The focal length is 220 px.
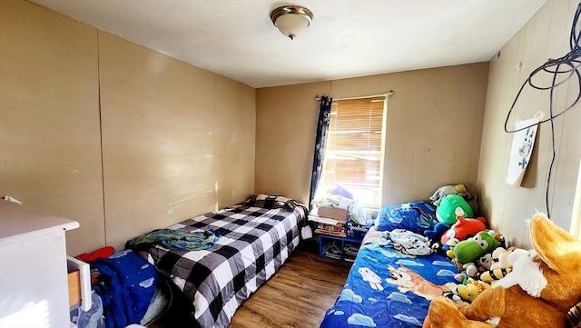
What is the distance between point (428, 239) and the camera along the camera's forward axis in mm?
2098

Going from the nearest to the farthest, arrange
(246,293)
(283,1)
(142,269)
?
(283,1) < (142,269) < (246,293)

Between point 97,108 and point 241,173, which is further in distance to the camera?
point 241,173

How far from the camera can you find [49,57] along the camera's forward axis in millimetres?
1511

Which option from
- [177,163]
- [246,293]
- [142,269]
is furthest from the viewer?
[177,163]

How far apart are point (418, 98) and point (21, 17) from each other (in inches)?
132

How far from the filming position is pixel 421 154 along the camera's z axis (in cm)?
260

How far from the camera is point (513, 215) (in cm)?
156

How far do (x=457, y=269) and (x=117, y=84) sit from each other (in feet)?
9.96

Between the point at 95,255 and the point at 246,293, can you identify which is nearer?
the point at 95,255

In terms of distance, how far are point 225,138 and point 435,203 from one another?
2602 mm

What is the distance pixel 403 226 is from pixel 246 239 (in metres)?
1.61

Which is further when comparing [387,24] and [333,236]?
[333,236]

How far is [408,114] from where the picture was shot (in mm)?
2645

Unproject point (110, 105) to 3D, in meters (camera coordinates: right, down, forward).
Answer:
(-1.47, -0.47, 1.83)

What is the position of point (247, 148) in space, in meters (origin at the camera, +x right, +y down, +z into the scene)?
(-0.66, -0.24, 3.46)

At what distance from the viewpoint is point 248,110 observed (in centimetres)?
341

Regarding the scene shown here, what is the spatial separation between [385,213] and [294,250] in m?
1.29

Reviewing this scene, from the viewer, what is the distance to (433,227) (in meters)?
2.22

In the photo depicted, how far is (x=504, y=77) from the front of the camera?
1900 millimetres

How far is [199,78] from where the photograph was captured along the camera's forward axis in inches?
102

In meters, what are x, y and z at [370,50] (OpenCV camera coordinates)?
(0.75, -1.05, 2.09)

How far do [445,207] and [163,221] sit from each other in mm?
2772
